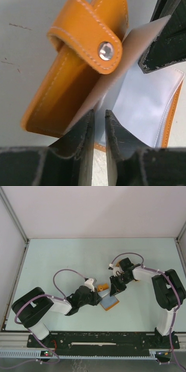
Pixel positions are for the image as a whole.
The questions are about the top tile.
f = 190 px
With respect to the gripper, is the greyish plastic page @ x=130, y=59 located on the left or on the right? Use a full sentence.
In this image, the greyish plastic page @ x=130, y=59 sits on the gripper's right.
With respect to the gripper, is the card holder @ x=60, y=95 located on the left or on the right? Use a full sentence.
In this image, the card holder @ x=60, y=95 sits on the gripper's left.
